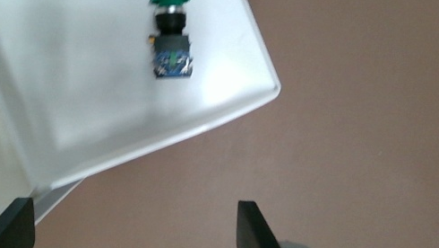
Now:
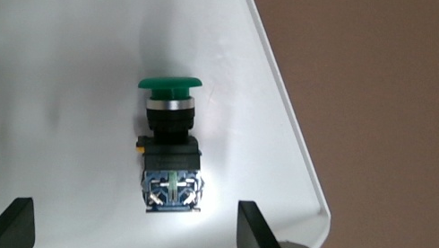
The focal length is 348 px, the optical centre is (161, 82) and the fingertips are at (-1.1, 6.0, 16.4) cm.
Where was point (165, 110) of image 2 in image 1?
[166, 13]
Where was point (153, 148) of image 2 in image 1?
[159, 38]
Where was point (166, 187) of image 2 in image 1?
[168, 62]
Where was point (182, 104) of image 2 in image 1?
[177, 10]
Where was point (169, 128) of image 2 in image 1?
[169, 25]
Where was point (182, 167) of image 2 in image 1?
[178, 49]
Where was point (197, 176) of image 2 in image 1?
[188, 55]
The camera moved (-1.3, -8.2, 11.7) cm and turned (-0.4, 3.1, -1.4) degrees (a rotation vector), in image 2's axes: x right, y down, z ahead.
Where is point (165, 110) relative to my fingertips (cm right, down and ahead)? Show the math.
In image 1: (166, 13)
Lens distortion: small
Without the rotation = (166, 13) rotated by (0.4, -3.1, 1.4) degrees = (149, 10)
Parallax in y = 10 - 110 = -100 px
Pixels from centre = 10 - 82 = -72 px
Depth = (focal length * move down - pixels from centre * move ahead) / parallax = (348 * (-8.2) - (-72) * 11.7) / (-100) = (-2853.6 - (-842.4)) / (-100) = -2011.2 / (-100) = 20.1 cm
Right of the camera = (x - centre x) * depth / focal length = (165 - 161) * 20.1 / 348 = 0.2 cm
Down from the camera = (y - centre y) * depth / focal length = (110 - 82) * 20.1 / 348 = 1.6 cm
From the fingertips = (right, down, depth) - fingertips = (0.2, 1.6, 20.1) - (-1.1, 6.0, 16.4) = (1.3, -4.4, 3.7) cm
Is that point where the fingertips would close? no
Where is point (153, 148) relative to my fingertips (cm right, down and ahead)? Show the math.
In image 1: (159, 38)
Lens distortion: small
Without the rotation = (159, 38) rotated by (0.4, -3.1, 1.4) degrees = (141, 35)
Parallax in y = 35 - 148 = -113 px
Pixels from centre = 35 - 82 = -47 px
Depth = (focal length * move down - pixels from centre * move ahead) / parallax = (348 * (-8.2) - (-47) * 11.7) / (-113) = (-2853.6 - (-549.9)) / (-113) = -2303.7 / (-113) = 20.4 cm
Right of the camera = (x - centre x) * depth / focal length = (153 - 161) * 20.4 / 348 = -0.5 cm
Down from the camera = (y - centre y) * depth / focal length = (148 - 82) * 20.4 / 348 = 3.9 cm
From the fingertips = (right, down, depth) - fingertips = (-0.5, 3.9, 20.4) - (-1.1, 6.0, 16.4) = (0.6, -2.1, 4.0) cm
Is that point where the fingertips would close? no
